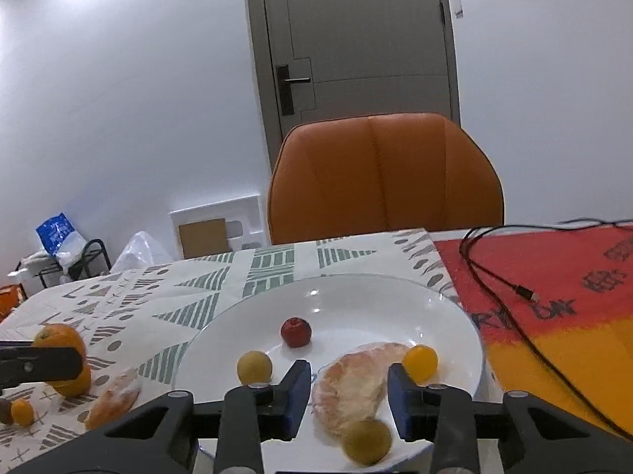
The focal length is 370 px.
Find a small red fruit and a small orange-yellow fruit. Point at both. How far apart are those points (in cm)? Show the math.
Small red fruit: at (296, 332), depth ≈ 28.8 cm
Small orange-yellow fruit: at (420, 363), depth ≈ 23.4 cm
Difference in the image plane ≈ 8.9 cm
Depth difference = 28.8 − 23.4 = 5.4 cm
Distance = √(difference in the image plane² + depth difference²) = √(8.9² + 5.4²) = 10.4 cm
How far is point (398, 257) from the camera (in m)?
0.42
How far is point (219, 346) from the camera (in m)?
0.27
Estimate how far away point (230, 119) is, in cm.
147.6
